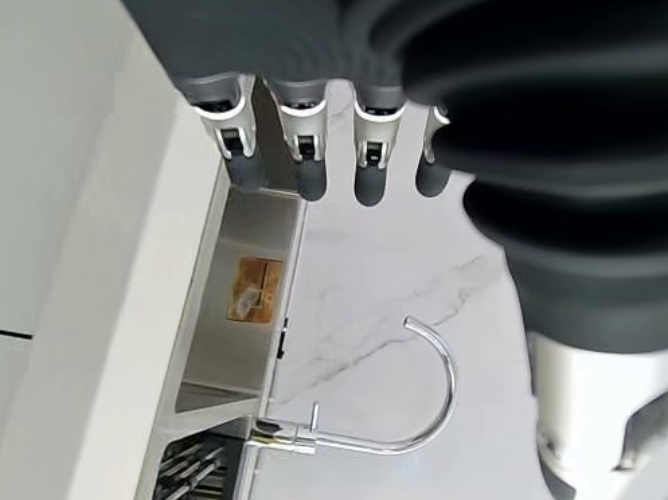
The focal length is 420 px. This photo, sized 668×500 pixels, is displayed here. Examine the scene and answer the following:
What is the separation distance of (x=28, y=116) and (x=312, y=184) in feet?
0.843

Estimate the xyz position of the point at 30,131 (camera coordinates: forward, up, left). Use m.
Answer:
(0.314, 0.079, 0.203)

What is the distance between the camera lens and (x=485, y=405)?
28.67 inches

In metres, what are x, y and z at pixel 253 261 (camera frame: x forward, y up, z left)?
(0.710, -0.020, 0.131)

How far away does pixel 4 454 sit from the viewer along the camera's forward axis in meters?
0.218

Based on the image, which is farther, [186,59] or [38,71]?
[38,71]

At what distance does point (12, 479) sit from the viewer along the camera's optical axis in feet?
0.698

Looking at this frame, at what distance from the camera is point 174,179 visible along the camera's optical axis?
0.265 m

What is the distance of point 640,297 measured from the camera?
0.167 feet

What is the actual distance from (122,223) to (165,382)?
0.360 feet

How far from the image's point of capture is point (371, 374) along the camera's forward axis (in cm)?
74.9

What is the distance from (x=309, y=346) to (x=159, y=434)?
486mm

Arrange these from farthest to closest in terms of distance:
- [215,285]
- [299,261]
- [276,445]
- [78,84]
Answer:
[299,261] > [215,285] > [276,445] > [78,84]

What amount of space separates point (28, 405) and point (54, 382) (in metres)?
0.017

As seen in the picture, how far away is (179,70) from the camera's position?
93 millimetres

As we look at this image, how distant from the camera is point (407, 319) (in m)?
0.659

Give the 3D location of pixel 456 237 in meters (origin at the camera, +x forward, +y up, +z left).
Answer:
(0.836, 0.027, -0.251)

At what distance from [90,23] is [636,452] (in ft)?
1.347

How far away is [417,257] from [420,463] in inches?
15.19

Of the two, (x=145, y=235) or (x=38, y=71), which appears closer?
(x=145, y=235)

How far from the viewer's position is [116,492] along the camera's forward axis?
241 millimetres

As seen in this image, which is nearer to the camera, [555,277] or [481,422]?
[555,277]

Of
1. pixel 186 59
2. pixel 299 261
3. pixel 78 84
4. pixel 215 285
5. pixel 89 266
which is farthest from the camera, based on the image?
pixel 299 261
